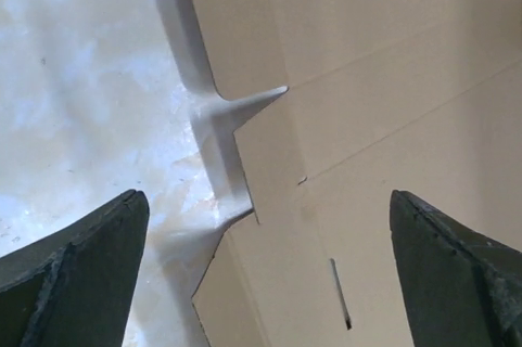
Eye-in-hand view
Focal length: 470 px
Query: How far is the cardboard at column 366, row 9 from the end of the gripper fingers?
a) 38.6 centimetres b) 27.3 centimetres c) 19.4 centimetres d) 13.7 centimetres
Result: c
